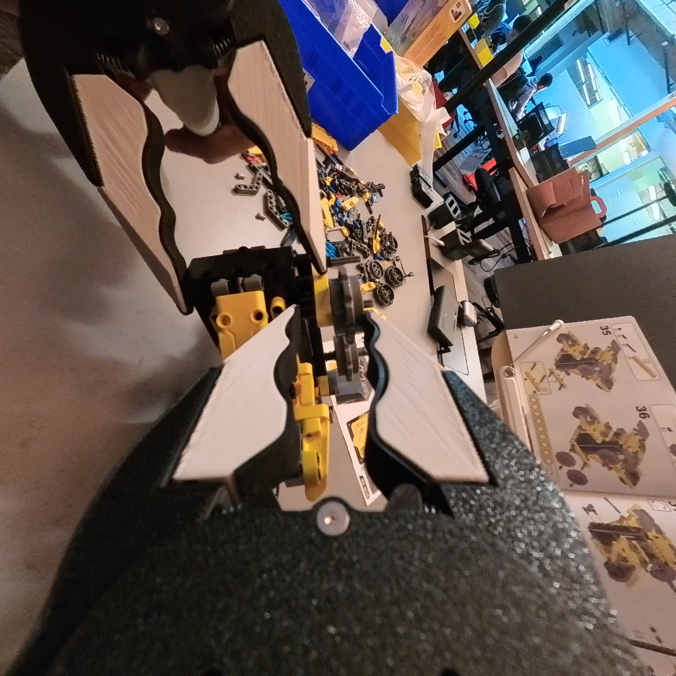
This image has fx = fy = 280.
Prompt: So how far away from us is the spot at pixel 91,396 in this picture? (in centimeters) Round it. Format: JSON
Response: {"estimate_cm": 19}

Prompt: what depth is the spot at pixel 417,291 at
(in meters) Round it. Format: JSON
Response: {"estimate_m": 0.55}

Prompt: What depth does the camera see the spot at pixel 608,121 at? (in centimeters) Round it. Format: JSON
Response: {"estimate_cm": 464}

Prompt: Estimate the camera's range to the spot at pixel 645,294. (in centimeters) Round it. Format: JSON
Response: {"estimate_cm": 33}

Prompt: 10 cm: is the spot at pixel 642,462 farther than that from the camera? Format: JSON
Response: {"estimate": true}

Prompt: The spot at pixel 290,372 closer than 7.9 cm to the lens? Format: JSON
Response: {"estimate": false}

